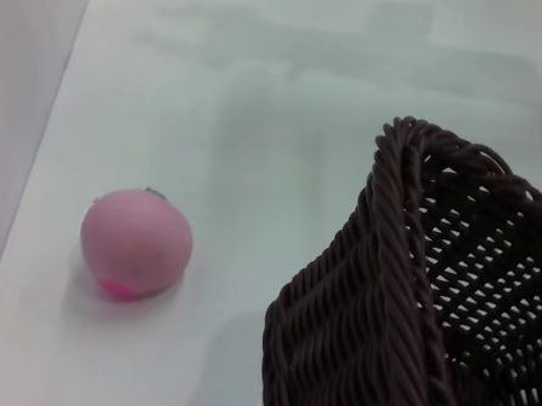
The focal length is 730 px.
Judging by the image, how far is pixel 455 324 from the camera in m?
0.446

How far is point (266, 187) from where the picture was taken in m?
0.537

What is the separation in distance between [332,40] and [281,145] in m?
0.144

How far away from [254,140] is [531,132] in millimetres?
215

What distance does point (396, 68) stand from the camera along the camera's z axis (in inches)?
24.93

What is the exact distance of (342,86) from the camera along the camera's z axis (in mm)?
617

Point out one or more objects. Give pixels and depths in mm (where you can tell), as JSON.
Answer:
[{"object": "black basket", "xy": [448, 317], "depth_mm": 444}, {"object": "peach", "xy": [138, 243]}, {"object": "worktop", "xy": [228, 75]}]

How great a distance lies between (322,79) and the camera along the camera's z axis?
62.3 centimetres

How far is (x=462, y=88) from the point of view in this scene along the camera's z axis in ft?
2.021

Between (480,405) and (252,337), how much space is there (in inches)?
5.41

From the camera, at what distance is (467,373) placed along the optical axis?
448mm

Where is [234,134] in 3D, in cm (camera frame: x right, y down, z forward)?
(-2.9, -5.4, 57.5)

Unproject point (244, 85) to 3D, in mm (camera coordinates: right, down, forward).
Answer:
(-22, -99, 617)

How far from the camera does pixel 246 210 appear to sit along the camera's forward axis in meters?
0.520

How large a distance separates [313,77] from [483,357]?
11.05 inches
